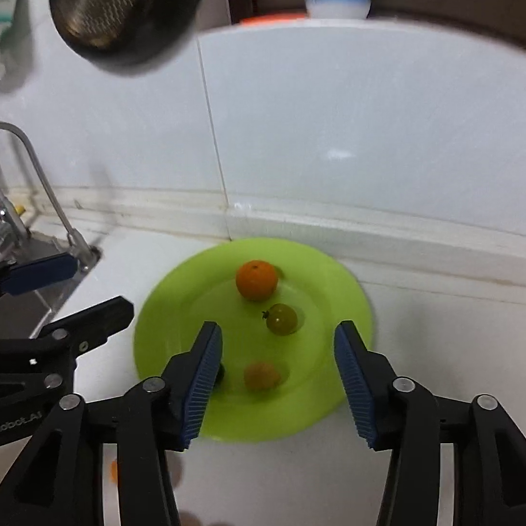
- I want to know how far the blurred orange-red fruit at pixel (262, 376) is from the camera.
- about 22.2 centimetres
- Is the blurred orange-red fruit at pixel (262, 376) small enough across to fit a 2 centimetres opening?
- no
